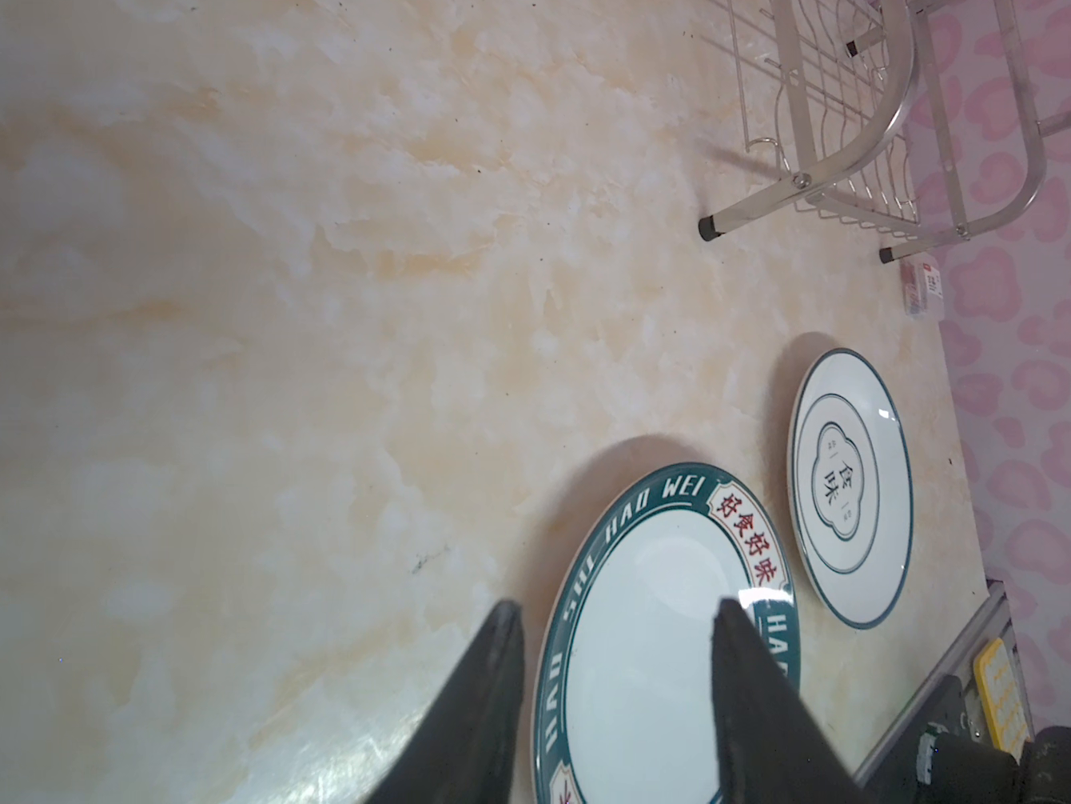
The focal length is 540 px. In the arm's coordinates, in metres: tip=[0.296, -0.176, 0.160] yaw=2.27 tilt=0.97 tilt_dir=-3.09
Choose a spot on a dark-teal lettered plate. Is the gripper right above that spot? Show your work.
Dark-teal lettered plate: at (655, 674)
Spot straight below the gripper: (344, 550)
Offset right in the image ≈ 0.168 m
Offset up in the image ≈ -0.074 m
Image right, in the arm's axes = (cos(yaw), sin(yaw)) = (cos(2.27), sin(2.27)) = (-0.644, 0.765)
Image up, in the arm's axes = (-sin(yaw), cos(yaw)) = (-0.765, -0.644)
Move = offset right × image right + offset up × image up = 0.168 × (-0.644, 0.765) + (-0.074) × (-0.765, -0.644) = (-0.052, 0.176) m
Target = tip + move = (0.296, -0.176) + (-0.052, 0.176) = (0.244, 0.000) m
Distance to move = √((-0.052)² + 0.176²) = 0.184 m
Lined up (within 0.02 m)? 0.184 ≥ 0.02, so no
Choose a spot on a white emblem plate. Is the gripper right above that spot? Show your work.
White emblem plate: at (850, 490)
Spot straight below the gripper: (344, 550)
Offset right in the image ≈ 0.397 m
Offset up in the image ≈ 0.011 m
Image right, in the arm's axes = (cos(yaw), sin(yaw)) = (cos(2.27), sin(2.27)) = (-0.644, 0.765)
Image up, in the arm's axes = (-sin(yaw), cos(yaw)) = (-0.765, -0.644)
Move = offset right × image right + offset up × image up = 0.397 × (-0.644, 0.765) + 0.011 × (-0.765, -0.644) = (-0.264, 0.297) m
Target = tip + move = (0.296, -0.176) + (-0.264, 0.297) = (0.032, 0.121) m
Distance to move = √((-0.264)² + 0.297²) = 0.397 m
Lined up (within 0.02 m)? 0.397 ≥ 0.02, so no
